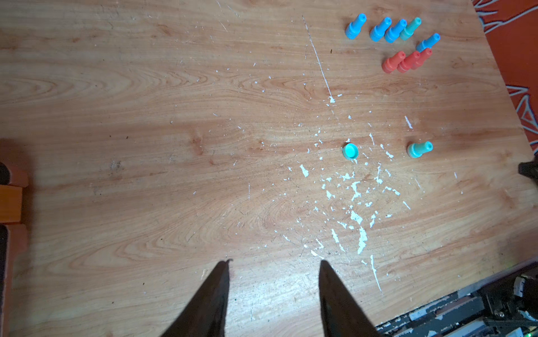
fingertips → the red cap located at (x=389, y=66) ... 0.44 m
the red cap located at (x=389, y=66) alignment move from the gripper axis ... right: 0.24 m / up: 0.08 m
